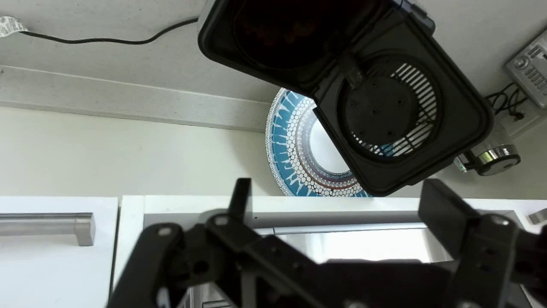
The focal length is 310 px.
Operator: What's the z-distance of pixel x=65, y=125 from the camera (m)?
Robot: 0.714 metres
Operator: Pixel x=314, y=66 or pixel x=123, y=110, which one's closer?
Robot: pixel x=314, y=66
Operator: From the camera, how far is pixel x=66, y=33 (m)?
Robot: 0.660 metres
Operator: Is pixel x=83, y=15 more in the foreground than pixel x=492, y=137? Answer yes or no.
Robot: yes
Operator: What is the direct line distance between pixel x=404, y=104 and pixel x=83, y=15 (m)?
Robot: 0.645 metres
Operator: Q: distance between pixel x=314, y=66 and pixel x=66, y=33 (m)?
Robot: 0.569 metres
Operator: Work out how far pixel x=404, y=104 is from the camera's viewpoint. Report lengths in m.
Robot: 0.347 metres
